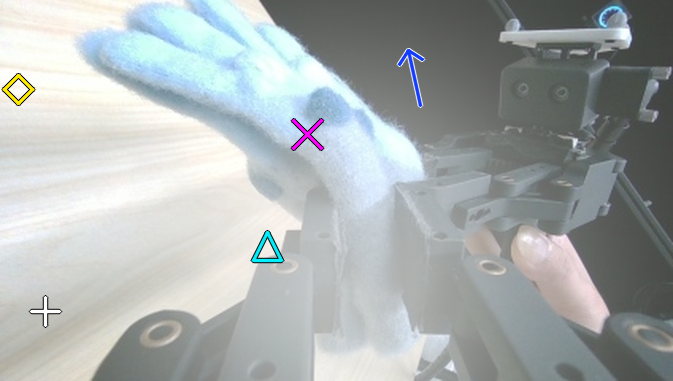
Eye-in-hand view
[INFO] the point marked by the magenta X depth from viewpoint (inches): 3.2
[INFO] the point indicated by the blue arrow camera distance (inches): 42.9
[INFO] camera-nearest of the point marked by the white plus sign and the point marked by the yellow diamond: point marked by the white plus sign
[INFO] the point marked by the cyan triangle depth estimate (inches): 11.3
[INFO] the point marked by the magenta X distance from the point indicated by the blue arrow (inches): 44.1
